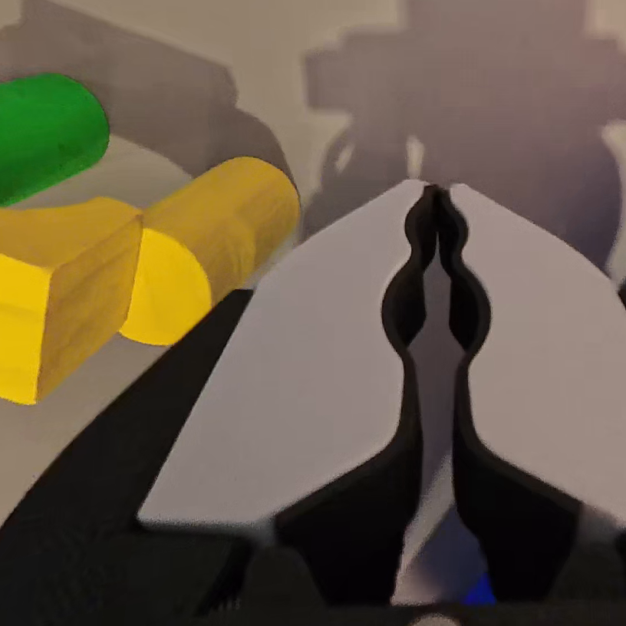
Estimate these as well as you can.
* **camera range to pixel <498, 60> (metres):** 0.157
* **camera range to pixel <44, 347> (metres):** 0.124
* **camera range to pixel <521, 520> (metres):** 0.070
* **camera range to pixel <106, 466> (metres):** 0.080
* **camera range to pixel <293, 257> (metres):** 0.107
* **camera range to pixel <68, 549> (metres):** 0.072
